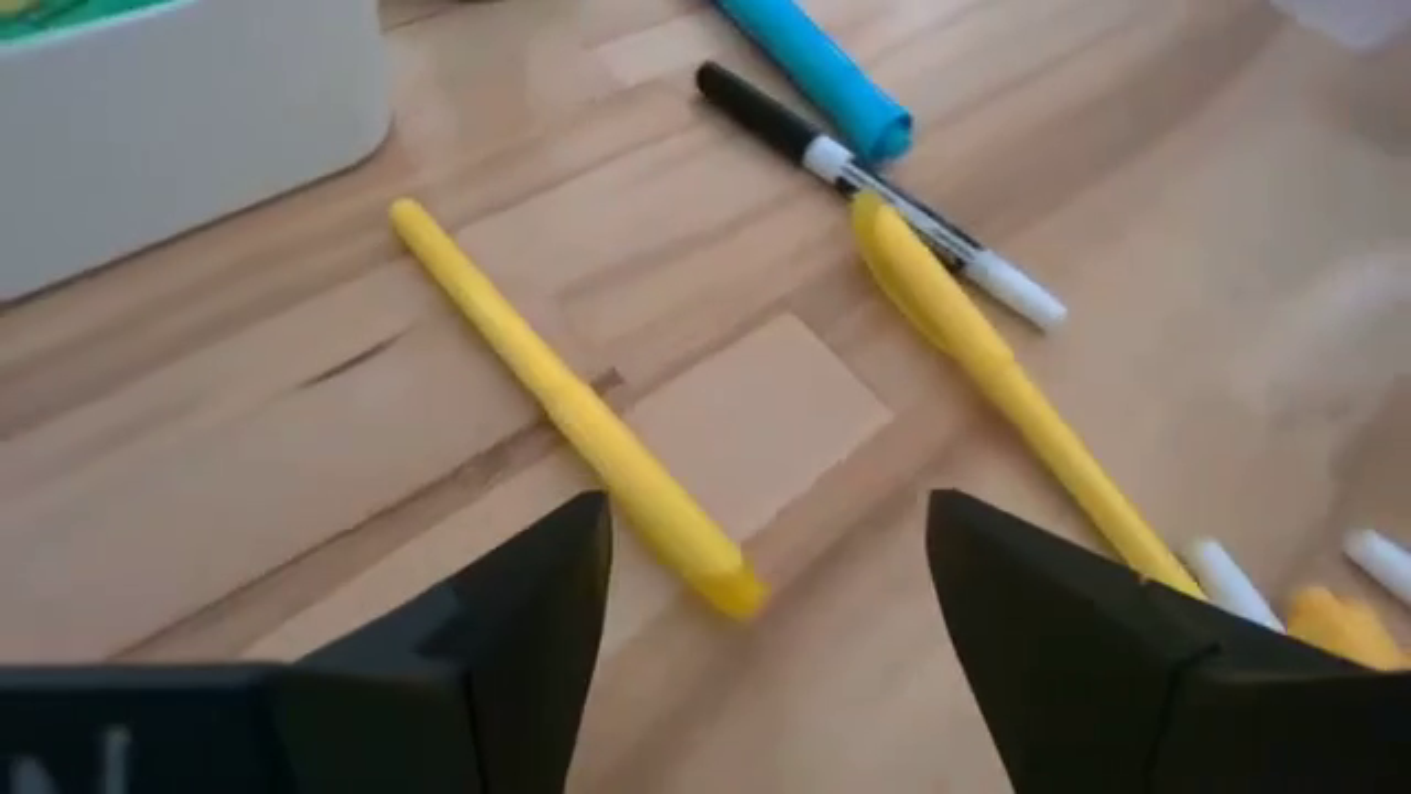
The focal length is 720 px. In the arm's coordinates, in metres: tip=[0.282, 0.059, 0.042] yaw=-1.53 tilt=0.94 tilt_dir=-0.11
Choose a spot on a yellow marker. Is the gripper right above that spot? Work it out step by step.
Yellow marker: pixel (684, 537)
Spot straight below the gripper: (722, 606)
Offset right in the picture ≈ -0.009 m
Offset up in the picture ≈ 0.012 m
Picture right, in the arm's axes = (cos(yaw), sin(yaw)) = (cos(-1.53), sin(-1.53)) = (0.041, -0.999)
Picture up, in the arm's axes = (-sin(yaw), cos(yaw)) = (0.999, 0.041)
Move = offset right · picture right + offset up · picture up = -0.009 · (0.041, -0.999) + 0.012 · (0.999, 0.041) = (0.012, 0.009) m
Target = tip + move = (0.282, 0.059) + (0.012, 0.009) = (0.294, 0.068) m
Distance to move = √(0.012² + 0.009²) = 0.015 m
Lined up (within 0.02 m)? 0.015 < 0.02, so yes
